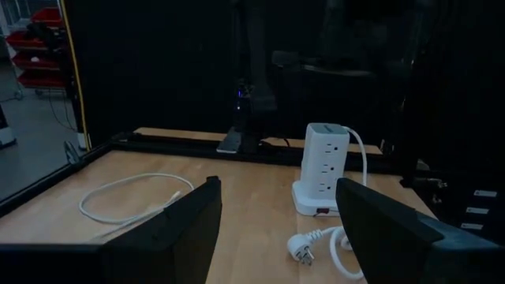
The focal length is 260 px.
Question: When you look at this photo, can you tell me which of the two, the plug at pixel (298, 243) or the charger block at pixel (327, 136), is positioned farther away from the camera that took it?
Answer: The charger block.

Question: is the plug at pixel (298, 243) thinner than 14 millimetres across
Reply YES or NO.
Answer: NO.

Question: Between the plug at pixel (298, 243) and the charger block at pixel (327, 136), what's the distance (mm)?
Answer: Approx. 167 millimetres.

